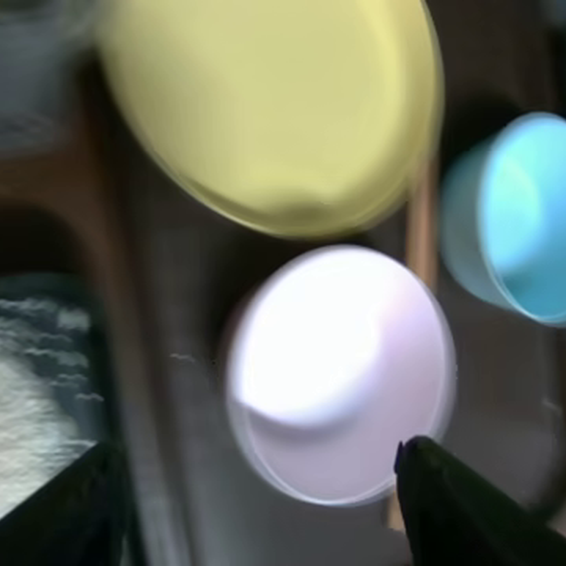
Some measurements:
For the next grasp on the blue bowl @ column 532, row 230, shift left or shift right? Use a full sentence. For alignment with the blue bowl @ column 532, row 230, the direction of travel is right.
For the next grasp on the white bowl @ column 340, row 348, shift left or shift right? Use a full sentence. For alignment with the white bowl @ column 340, row 348, the direction of travel is right.
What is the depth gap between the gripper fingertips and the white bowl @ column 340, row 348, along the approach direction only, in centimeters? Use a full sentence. The approach depth from the fingertips to the white bowl @ column 340, row 348 is about 17.1 centimeters.
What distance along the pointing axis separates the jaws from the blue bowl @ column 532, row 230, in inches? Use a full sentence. The forward offset of the blue bowl @ column 532, row 230 from the gripper's fingertips along the gripper's pointing direction is 10.1 inches.
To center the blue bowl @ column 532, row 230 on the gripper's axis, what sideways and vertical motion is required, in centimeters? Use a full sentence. Move the gripper 18.7 centimeters to the right and 4.8 centimeters down.
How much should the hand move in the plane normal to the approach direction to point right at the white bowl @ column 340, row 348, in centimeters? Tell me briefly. It's 4.6 centimeters to the right and 8.6 centimeters down.
